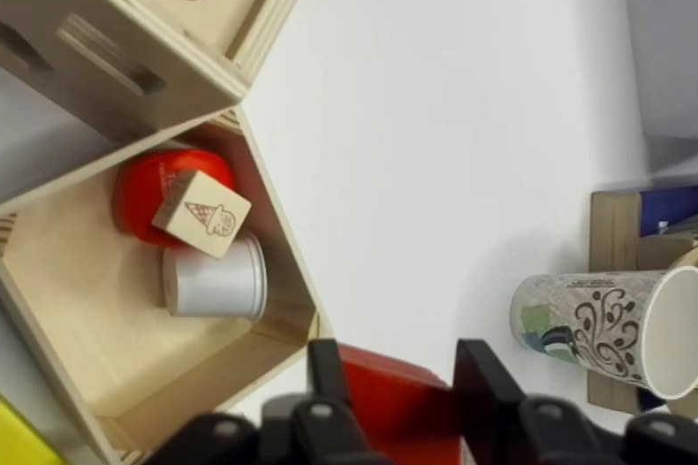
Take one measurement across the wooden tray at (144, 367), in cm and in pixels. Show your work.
True size ≈ 13.7 cm
Opposite edges: (33, 352), (279, 209)
Size in pixels = √((279 − 33)² + (352 − 209)²) = 285 px
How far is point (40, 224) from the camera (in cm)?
31.8
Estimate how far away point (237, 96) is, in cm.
22.0
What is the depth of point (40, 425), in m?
0.335
